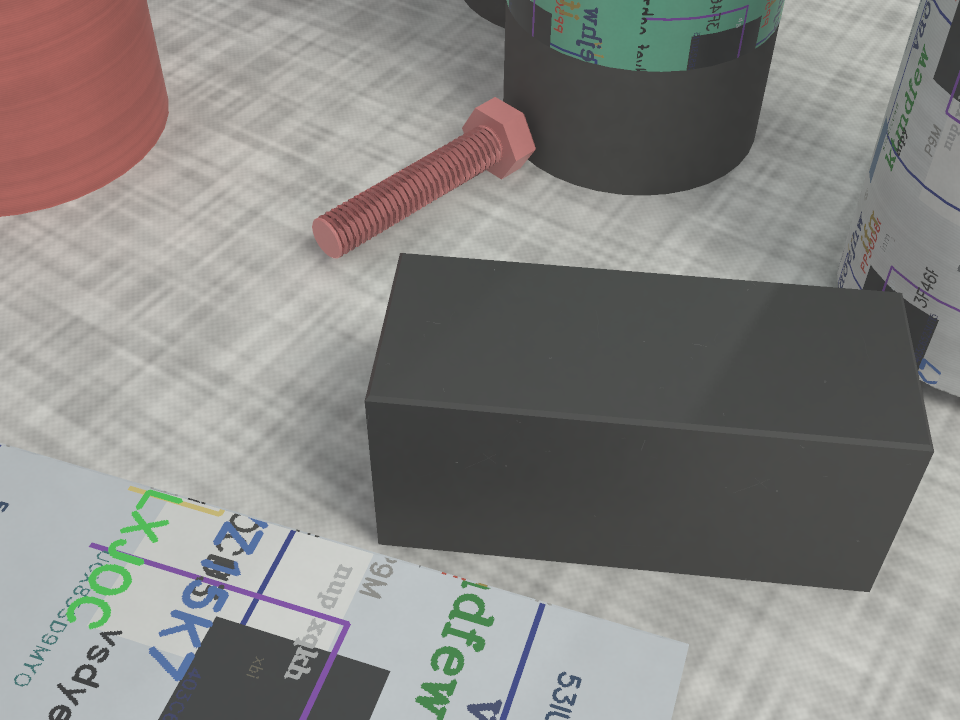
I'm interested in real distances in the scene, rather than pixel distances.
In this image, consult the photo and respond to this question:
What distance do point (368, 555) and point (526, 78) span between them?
16.5 centimetres

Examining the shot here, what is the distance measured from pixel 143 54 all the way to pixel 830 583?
0.228 metres

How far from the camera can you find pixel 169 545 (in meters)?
0.203

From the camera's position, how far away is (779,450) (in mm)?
209

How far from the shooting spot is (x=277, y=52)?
1.232 ft

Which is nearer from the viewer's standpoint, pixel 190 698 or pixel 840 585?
pixel 190 698

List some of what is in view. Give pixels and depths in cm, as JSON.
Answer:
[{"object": "box", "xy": [645, 420], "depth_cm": 20.8}]

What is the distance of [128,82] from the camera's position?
0.320 metres

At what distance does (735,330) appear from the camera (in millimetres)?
224

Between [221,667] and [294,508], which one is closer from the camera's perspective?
[221,667]

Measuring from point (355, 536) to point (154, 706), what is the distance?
0.071 m

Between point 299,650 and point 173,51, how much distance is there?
0.247 m

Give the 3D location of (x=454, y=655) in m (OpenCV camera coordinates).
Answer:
(-0.004, 0.048, 0.189)

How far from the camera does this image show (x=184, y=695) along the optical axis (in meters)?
0.184

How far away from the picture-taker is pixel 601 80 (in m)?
0.302

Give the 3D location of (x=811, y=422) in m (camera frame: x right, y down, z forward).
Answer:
(0.059, 0.011, 0.208)

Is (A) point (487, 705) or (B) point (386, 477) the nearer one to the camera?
(A) point (487, 705)

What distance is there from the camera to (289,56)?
1.227ft
